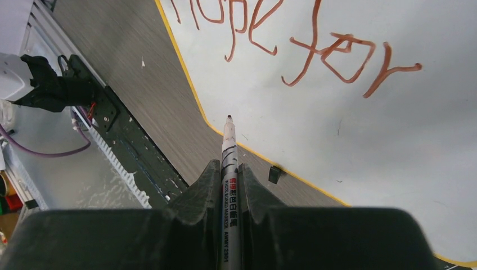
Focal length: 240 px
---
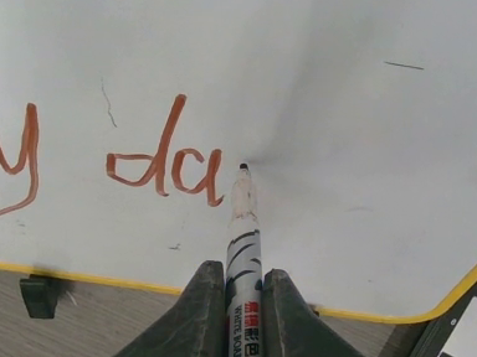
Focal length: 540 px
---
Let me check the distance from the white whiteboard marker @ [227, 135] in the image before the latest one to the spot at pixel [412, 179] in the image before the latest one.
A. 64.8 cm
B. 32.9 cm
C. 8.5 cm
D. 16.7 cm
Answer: D.
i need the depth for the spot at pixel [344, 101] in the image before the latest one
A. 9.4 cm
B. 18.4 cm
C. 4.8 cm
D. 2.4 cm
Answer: B.
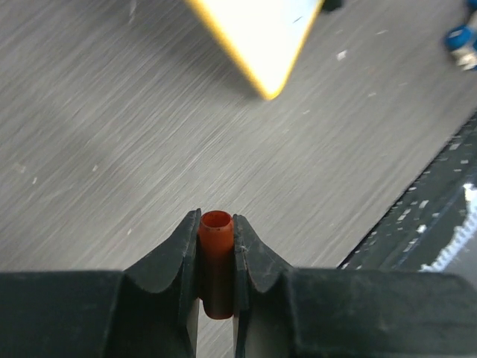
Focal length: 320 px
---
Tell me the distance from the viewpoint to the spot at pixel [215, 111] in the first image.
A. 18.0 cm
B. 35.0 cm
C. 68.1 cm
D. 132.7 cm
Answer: B.
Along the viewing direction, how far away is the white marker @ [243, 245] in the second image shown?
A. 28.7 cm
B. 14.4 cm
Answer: B.
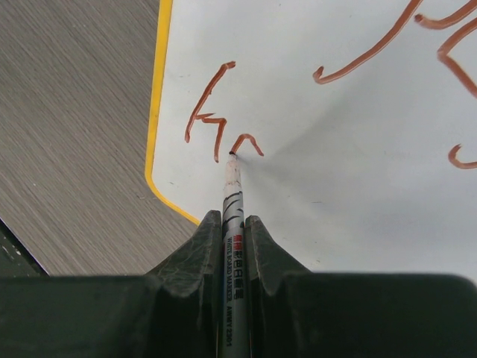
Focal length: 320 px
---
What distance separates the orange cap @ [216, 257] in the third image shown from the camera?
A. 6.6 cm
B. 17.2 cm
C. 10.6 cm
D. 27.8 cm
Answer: C.
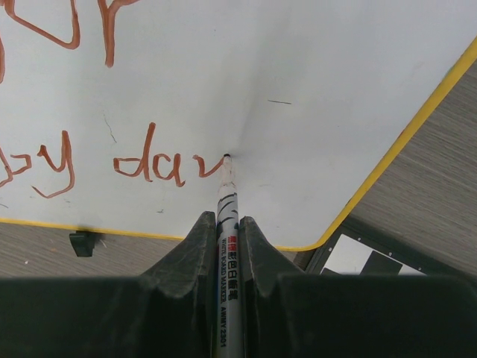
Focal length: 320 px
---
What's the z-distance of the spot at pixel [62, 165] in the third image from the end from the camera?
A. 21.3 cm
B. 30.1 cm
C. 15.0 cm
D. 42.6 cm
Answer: B.
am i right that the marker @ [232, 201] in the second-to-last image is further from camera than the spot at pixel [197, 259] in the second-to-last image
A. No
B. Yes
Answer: B.
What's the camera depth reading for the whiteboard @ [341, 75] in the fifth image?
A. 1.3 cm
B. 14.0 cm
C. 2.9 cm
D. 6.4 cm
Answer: B.
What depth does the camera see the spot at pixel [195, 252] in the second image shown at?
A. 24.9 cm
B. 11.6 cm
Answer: A.
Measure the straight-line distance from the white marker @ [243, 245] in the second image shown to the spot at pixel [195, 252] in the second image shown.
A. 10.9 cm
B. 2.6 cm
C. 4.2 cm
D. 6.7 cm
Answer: A.
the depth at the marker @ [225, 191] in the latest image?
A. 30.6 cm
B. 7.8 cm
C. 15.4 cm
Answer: C.
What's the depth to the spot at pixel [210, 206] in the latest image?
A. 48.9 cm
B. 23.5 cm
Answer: B.
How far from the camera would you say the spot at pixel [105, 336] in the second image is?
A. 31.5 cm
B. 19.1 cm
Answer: A.
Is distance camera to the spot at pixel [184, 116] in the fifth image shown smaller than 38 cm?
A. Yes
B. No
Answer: A.
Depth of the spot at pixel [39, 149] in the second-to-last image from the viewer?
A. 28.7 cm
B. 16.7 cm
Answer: A.
